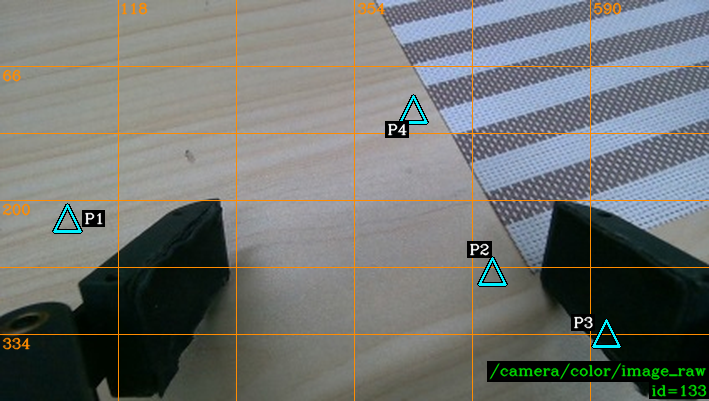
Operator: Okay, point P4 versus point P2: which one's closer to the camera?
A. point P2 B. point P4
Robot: A
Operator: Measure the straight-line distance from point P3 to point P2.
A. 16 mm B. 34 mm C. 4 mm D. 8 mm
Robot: B
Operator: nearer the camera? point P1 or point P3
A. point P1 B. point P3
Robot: B
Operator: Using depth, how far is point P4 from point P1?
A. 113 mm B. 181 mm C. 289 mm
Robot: A
